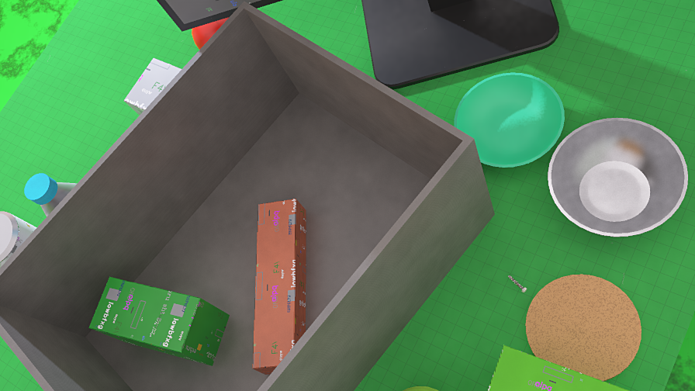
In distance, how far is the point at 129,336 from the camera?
2.381ft

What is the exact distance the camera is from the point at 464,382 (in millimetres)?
684

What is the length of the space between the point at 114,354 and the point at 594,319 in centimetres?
52.1

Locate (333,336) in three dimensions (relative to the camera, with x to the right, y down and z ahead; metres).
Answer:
(-0.012, 0.119, 0.598)

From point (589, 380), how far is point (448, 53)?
410 mm

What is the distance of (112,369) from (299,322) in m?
0.231

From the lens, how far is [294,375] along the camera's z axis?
1.911ft

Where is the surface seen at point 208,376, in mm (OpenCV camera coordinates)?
(-150, 195, 760)

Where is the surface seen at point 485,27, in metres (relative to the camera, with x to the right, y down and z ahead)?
(0.162, -0.197, 0.830)

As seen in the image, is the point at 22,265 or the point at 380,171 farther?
the point at 380,171

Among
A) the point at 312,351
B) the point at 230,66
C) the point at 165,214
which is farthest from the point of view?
the point at 165,214

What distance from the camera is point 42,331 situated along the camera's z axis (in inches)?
28.68

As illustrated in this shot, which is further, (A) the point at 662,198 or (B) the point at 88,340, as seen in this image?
(B) the point at 88,340

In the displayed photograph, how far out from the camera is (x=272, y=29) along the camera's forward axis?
725 mm

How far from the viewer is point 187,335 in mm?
708

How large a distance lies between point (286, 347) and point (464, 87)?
35.6 cm

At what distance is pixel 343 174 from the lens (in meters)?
0.813

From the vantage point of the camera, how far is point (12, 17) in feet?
7.196

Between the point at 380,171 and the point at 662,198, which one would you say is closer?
the point at 662,198

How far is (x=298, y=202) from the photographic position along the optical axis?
78.4 centimetres

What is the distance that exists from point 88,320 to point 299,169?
29.8cm

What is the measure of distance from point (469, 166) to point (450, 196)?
0.104 feet

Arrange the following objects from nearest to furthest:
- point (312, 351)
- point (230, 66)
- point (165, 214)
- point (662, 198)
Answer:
point (312, 351) → point (662, 198) → point (230, 66) → point (165, 214)
